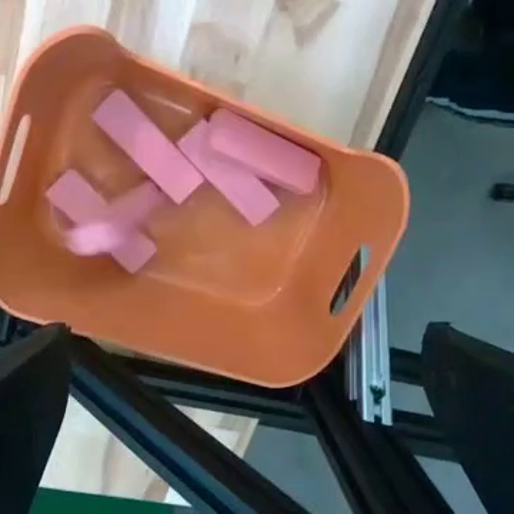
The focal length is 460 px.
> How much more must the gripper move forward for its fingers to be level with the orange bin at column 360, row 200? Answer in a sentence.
The gripper's remaining advance to be level with the orange bin at column 360, row 200 is 0.177 m.
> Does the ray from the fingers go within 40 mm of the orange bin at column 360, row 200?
No.
